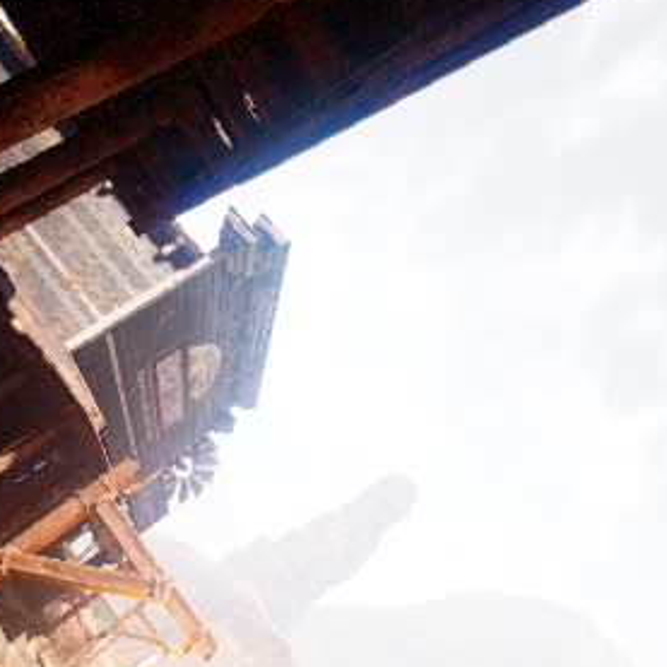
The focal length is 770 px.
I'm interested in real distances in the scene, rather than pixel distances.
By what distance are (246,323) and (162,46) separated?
1501cm

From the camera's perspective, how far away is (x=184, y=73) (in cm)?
477

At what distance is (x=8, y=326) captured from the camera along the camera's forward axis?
10165 millimetres

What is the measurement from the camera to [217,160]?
4.87 metres

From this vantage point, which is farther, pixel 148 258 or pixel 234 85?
pixel 148 258

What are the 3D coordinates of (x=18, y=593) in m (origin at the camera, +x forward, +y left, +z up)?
(16.98, 7.23, -5.90)

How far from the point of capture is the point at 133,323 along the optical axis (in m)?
13.6

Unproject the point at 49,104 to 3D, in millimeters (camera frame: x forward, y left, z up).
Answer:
(2678, 1028, 820)

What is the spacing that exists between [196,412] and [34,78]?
1822cm

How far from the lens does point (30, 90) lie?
104 inches

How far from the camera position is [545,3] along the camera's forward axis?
5.03 feet

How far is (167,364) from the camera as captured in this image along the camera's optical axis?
641 inches

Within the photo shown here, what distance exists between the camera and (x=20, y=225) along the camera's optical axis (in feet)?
19.8

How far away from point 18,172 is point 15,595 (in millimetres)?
14570

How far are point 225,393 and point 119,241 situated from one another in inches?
315

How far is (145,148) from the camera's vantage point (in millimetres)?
5803

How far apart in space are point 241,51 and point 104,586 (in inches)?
152

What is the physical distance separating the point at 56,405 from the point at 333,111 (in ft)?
26.4

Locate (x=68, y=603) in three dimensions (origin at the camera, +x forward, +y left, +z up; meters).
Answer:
(27.03, 9.64, -9.68)
